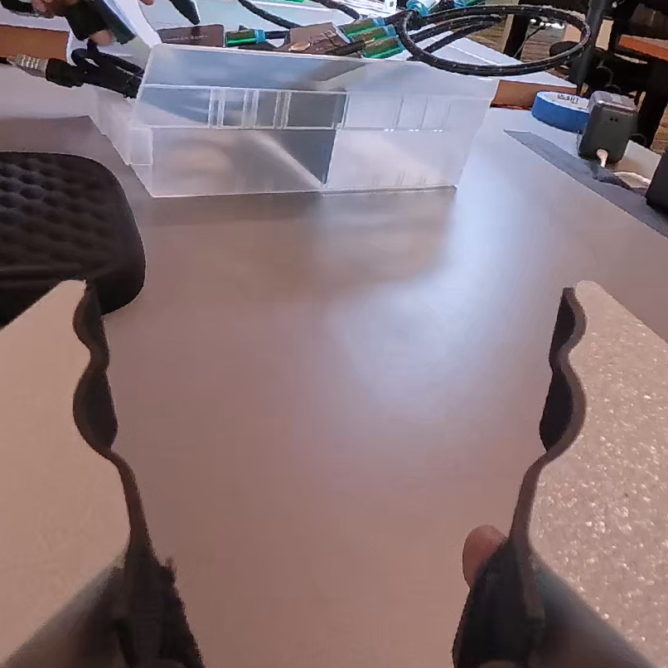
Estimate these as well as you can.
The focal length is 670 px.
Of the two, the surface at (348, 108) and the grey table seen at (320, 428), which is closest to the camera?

the grey table seen at (320, 428)

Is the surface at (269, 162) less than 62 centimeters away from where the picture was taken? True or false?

true

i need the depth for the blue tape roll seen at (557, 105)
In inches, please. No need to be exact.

32 inches

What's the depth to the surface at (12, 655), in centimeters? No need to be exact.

6 centimeters

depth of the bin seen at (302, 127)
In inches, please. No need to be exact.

18 inches

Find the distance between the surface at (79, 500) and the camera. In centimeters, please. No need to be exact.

8 centimeters

